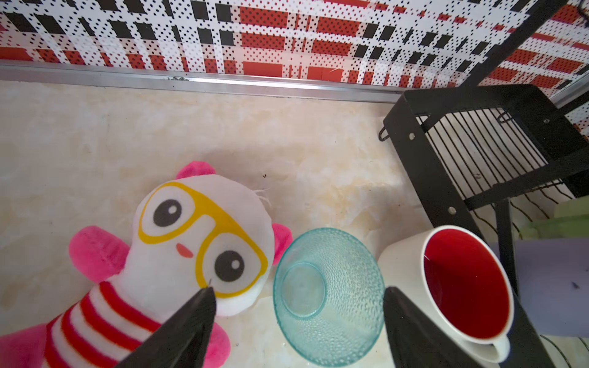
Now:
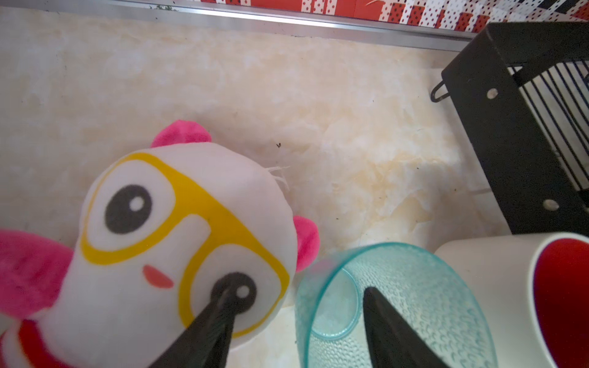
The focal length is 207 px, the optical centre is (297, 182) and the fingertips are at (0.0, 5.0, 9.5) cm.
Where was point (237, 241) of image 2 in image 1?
[231, 231]
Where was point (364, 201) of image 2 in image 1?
[329, 215]
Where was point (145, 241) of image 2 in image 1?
[177, 230]
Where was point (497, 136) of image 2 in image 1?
[419, 165]
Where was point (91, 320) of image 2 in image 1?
[145, 277]
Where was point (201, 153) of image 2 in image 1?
[210, 180]
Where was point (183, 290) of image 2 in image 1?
[198, 259]
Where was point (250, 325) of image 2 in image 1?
[240, 289]
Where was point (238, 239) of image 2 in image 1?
[232, 230]
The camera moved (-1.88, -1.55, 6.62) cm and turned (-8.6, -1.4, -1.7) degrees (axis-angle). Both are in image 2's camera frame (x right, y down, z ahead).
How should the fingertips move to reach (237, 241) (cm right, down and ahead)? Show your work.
In image 1: (231, 231)
Lens distortion: small
Corrected for the turn = (231, 231) rotated by (8.6, 1.4, 1.7) degrees = (237, 197)
Shift in y = 197 - 241 = -44 px
Pixels from centre = 197 - 182 = 15 px
Depth = (focal length * move down - pixels from centre * move ahead) / shift = (207 * (-1.55) - 15 * 6.62) / (-44) = (-320.85 - 99.3) / (-44) = -420.15 / (-44) = 9.5 cm
Right of the camera = (x - centre x) * depth / focal length = (237 - 297) * 9.5 / 207 = -2.8 cm
Down from the camera = (y - centre y) * depth / focal length = (241 - 182) * 9.5 / 207 = 2.7 cm
From the fingertips = (right, down, depth) - fingertips = (-2.8, 2.7, 9.5) - (0.0, 5.0, 9.5) = (-2.8, -2.3, 0.0) cm
Between the fingers? no
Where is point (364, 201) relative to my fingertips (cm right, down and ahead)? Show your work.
In image 1: (329, 215)
Lens distortion: small
Corrected for the turn = (329, 215) rotated by (8.6, 1.4, 1.7) degrees = (333, 185)
Shift in x = 333 - 364 = -31 px
Pixels from centre = 333 - 297 = 36 px
Depth = (focal length * move right - pixels from centre * move ahead) / shift = (207 * (-1.88) - 36 * 6.62) / (-31) = (-389.16 - 238.32) / (-31) = -627.48 / (-31) = 20.2 cm
Right of the camera: about 6.5 cm
Down from the camera: about 1.7 cm
From the fingertips = (right, down, depth) - fingertips = (6.5, 1.7, 20.2) - (0.0, 5.0, 9.5) = (6.5, -3.3, 10.7) cm
Between the fingers? no
